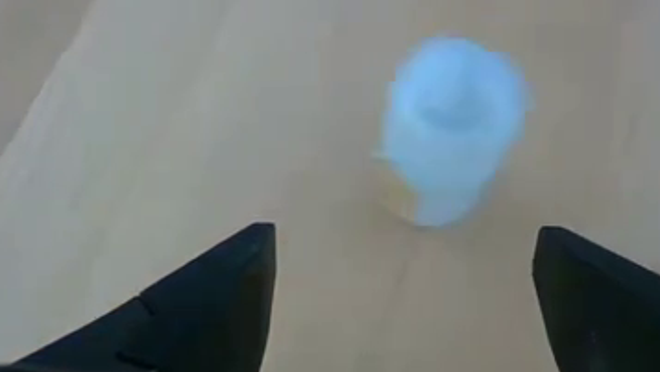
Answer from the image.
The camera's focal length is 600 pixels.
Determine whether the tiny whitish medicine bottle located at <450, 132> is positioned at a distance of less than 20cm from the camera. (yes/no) Yes.
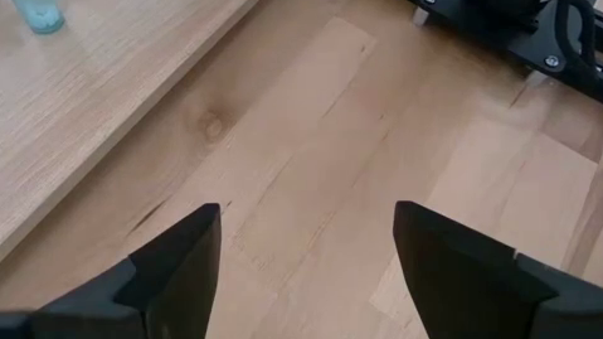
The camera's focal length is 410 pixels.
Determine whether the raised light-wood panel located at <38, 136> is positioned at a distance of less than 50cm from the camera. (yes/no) Yes.
